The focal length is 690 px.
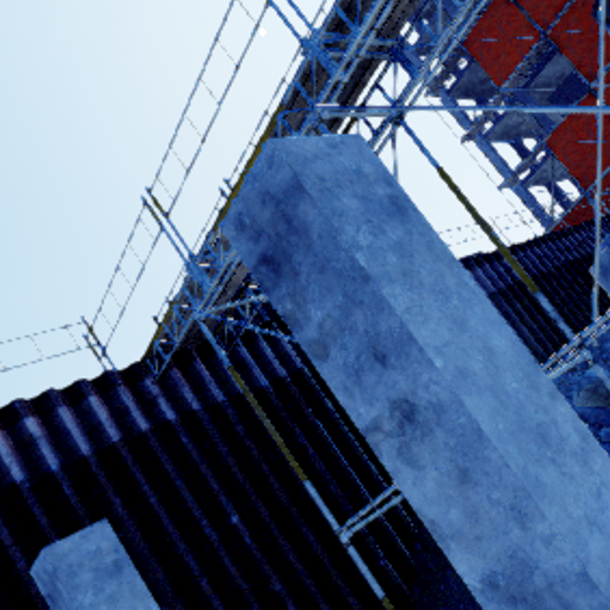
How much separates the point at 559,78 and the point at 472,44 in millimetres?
6443

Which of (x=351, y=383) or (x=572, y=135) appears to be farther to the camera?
(x=572, y=135)

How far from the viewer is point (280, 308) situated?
3.39 meters

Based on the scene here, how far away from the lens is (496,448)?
2625 millimetres

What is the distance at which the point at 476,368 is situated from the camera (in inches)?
113

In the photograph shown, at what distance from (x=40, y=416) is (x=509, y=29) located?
1425 inches

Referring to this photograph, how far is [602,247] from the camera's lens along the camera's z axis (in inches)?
335

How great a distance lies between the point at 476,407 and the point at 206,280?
27.0 feet

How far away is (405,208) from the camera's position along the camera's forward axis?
3346 millimetres

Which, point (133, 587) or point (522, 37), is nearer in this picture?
point (133, 587)

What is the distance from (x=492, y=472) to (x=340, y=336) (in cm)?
91

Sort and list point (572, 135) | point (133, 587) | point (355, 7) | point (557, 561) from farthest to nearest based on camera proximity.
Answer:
point (572, 135) > point (355, 7) > point (133, 587) > point (557, 561)

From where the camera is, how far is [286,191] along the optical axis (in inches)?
125

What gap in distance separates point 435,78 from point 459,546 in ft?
144

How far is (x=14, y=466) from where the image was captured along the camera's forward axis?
1069cm

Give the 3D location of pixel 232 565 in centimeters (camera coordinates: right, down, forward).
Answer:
(-107, 414, 1106)

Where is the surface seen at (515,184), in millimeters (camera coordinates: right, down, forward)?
(13381, -7504, 42301)

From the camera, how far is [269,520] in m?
11.8

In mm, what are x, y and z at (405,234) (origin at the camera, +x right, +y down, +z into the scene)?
(485, -323, 3215)

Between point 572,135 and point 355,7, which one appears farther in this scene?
point 572,135

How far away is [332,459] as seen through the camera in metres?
13.2

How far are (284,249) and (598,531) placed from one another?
1838 millimetres

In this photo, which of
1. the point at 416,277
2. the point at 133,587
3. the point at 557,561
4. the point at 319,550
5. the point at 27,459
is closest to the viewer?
the point at 557,561
